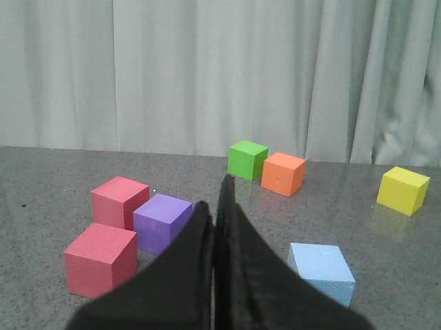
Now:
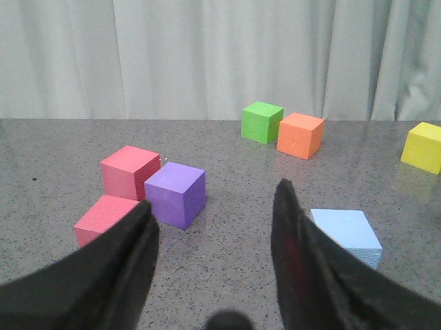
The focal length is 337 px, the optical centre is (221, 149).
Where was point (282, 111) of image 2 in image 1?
[266, 150]
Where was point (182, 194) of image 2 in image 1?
[169, 224]
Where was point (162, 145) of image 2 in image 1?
[151, 177]
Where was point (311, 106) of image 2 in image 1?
[294, 146]
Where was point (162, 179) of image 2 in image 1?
[151, 210]
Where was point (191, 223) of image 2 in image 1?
hidden
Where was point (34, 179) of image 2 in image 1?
[24, 206]
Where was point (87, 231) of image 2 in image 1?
[76, 257]
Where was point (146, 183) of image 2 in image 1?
[135, 213]
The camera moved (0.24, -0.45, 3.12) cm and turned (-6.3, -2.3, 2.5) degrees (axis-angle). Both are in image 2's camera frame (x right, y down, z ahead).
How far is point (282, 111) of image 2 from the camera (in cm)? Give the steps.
Same point in image 1: (266, 150)
Lens distortion: small
Corrected for the turn = (266, 150) rotated by (6.3, 2.3, -2.5) degrees = (279, 110)
Parallax in x = 279 - 282 = -3 px, too small to triangulate
Depth by eye ≈ 67.2 cm
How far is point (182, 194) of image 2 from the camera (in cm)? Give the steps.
Same point in image 1: (169, 224)
Lens distortion: small
Corrected for the turn = (169, 224) rotated by (6.3, 2.3, -2.5) degrees = (186, 187)
Parallax in y = 187 - 194 = -7 px, too small to triangulate
Depth by eye ≈ 42.3 cm
